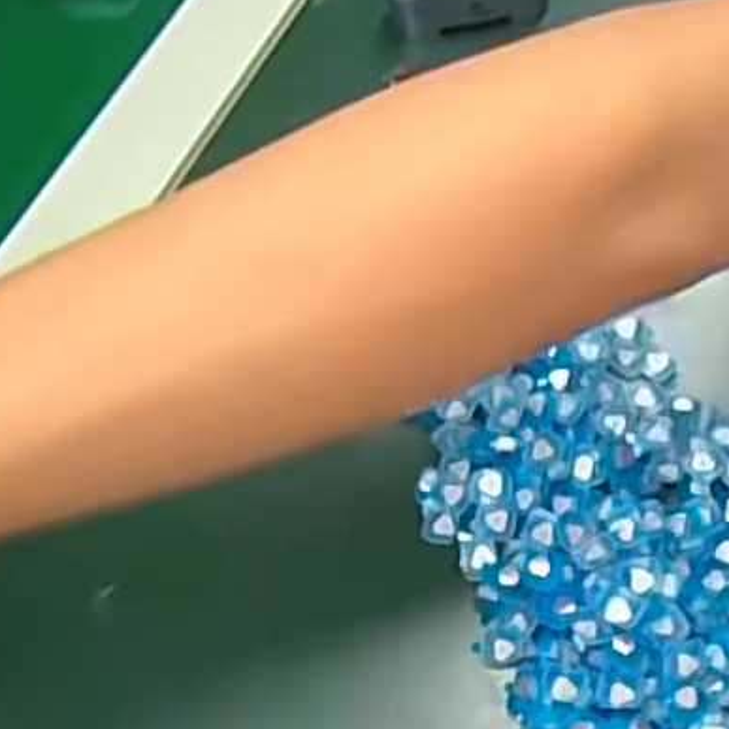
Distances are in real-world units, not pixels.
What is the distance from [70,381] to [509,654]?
158 millimetres

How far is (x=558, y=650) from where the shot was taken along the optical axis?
30.9 centimetres

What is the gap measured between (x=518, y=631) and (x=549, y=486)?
43mm

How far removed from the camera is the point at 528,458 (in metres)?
0.336

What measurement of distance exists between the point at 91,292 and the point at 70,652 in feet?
0.569

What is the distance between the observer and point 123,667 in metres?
0.360

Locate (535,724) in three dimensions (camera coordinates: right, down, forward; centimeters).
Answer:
(4.5, 9.5, 30.0)

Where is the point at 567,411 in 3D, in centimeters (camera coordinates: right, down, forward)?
(6.2, 1.4, 34.3)

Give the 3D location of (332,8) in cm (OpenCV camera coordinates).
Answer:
(-1.2, -13.7, 44.2)

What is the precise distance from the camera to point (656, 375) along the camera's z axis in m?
0.351

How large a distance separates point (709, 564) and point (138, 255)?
184 millimetres

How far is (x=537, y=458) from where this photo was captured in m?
0.335

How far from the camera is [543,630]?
313 millimetres

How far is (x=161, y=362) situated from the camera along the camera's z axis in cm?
21.5

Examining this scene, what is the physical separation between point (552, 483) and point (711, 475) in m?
0.047

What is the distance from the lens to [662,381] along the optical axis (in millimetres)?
351

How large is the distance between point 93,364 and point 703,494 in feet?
0.631

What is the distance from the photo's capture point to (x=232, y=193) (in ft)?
0.762
